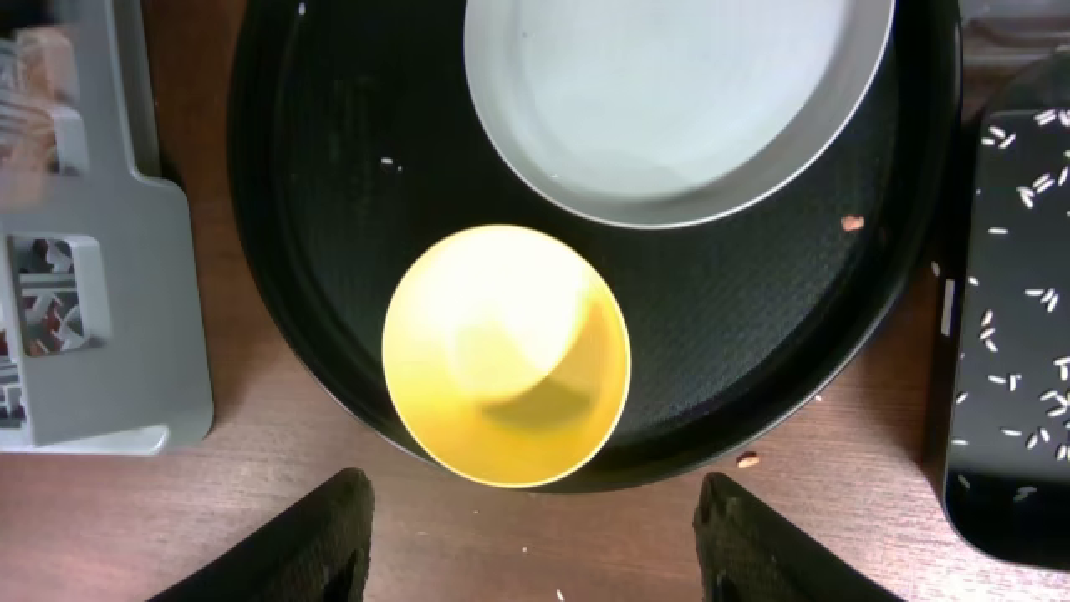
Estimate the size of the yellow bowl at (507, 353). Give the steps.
Real size ≈ 12.2 cm
Edge pixels: (506, 226), (506, 485)
Size in pixels = 485 − 226 = 259 px
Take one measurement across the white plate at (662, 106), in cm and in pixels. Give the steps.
Real size ≈ 17.4 cm
Edge pixels: (478, 113), (851, 113)
Size in pixels = 851 − 478 = 373 px
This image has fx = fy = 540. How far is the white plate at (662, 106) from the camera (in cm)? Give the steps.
Distance = focal length × real size ÷ size in pixels = 540 × 17.4 ÷ 373 = 25.2 cm
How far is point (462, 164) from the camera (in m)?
0.301
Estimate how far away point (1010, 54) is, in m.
0.226
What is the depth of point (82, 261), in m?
0.304
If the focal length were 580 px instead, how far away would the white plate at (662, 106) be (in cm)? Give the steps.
Distance = focal length × real size ÷ size in pixels = 580 × 17.4 ÷ 373 = 27.1 cm
